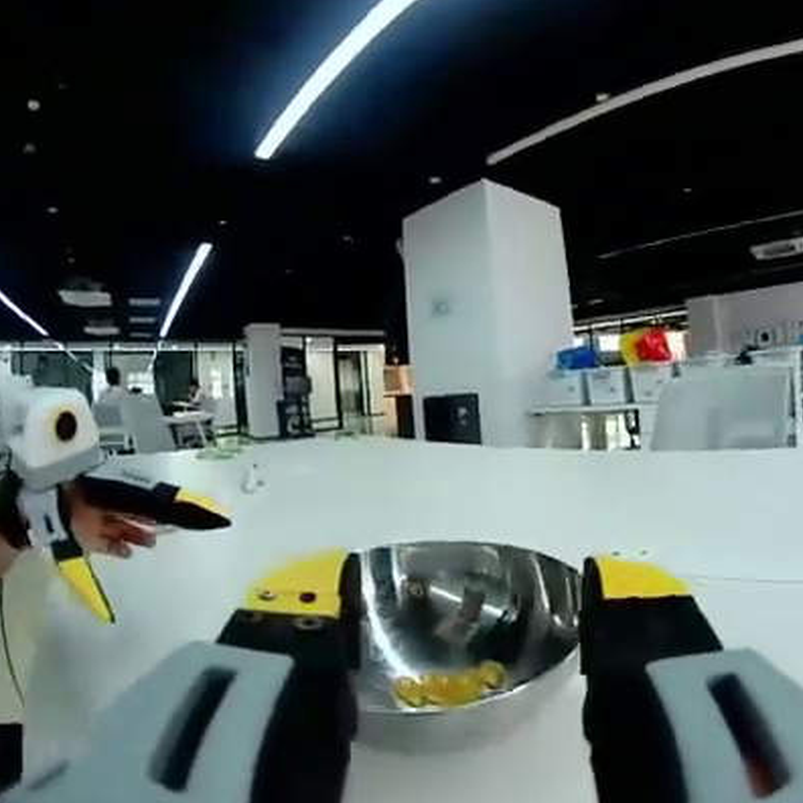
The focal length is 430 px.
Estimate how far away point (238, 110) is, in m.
2.155
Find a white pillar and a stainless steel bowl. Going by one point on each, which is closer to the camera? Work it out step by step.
White pillar: at (485, 270), depth: about 313.6 cm
Stainless steel bowl: at (451, 609), depth: about 25.6 cm
Compare the depths: 25.6 < 313.6
Closer: stainless steel bowl
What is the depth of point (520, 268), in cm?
329.1
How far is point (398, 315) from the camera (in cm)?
430.5
